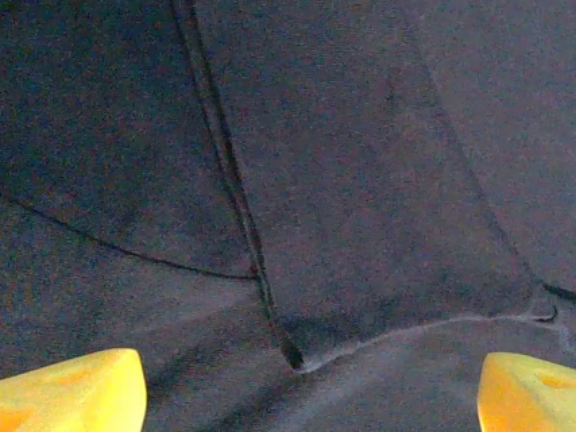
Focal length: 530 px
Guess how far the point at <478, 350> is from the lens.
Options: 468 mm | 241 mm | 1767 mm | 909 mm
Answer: 241 mm
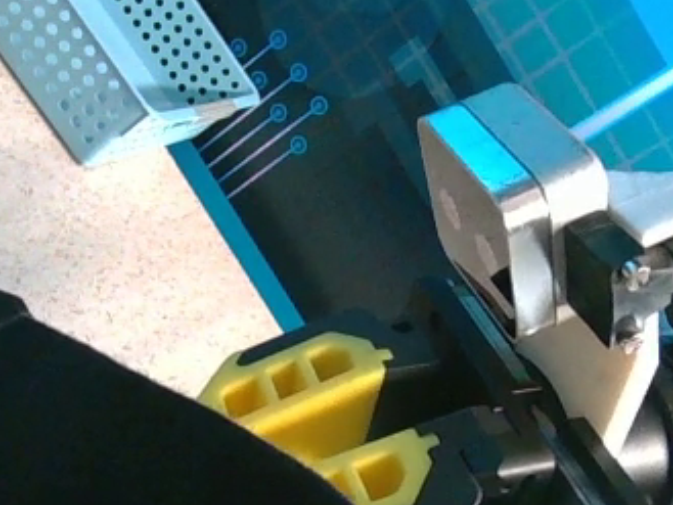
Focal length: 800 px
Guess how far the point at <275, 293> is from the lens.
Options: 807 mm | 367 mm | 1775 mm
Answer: 807 mm
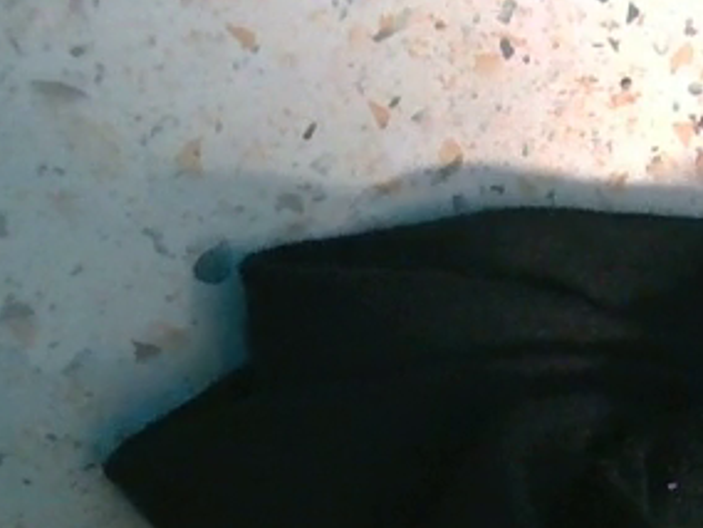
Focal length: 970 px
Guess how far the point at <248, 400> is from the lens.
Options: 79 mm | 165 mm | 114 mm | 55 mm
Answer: 79 mm
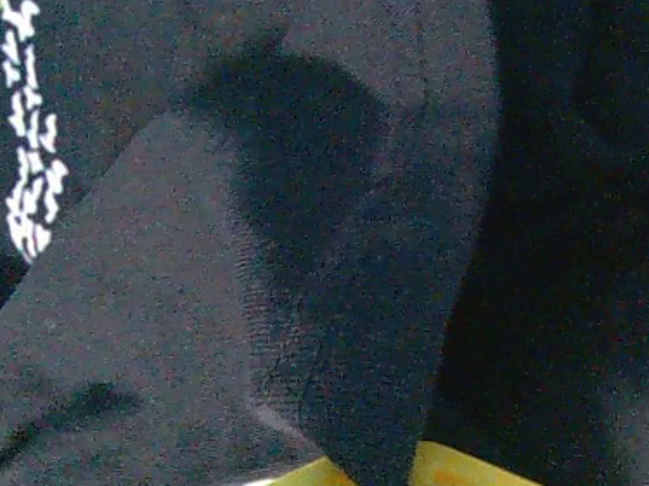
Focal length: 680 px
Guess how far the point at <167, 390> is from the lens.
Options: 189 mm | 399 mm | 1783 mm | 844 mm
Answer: 189 mm
